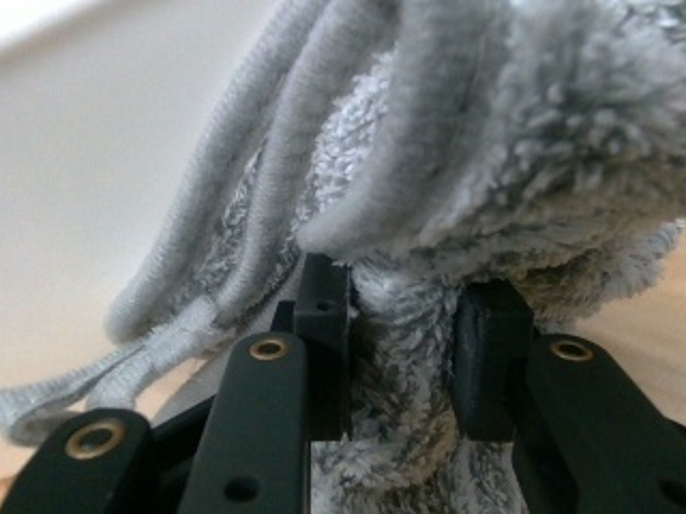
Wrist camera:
Not the pixel distance, the real one: how far is the point at 554,195 from the point at 311,91? -> 0.042 m
Not the pixel distance, the real one: how far is the grey fluffy towel at 539,129 from the point at 431,258? -> 0.026 m
Not the pixel distance, the real one: how far is the point at 444,459 from the point at 307,270? -> 0.046 m
Not the pixel distance, the real one: how far is the point at 333,48 from the point at 290,150? -> 0.019 m
what's the gap in depth from the grey fluffy towel at 539,129 to the point at 444,459 -> 0.030 m
What's the distance from my viewpoint to the point at 290,150? -> 0.083 m
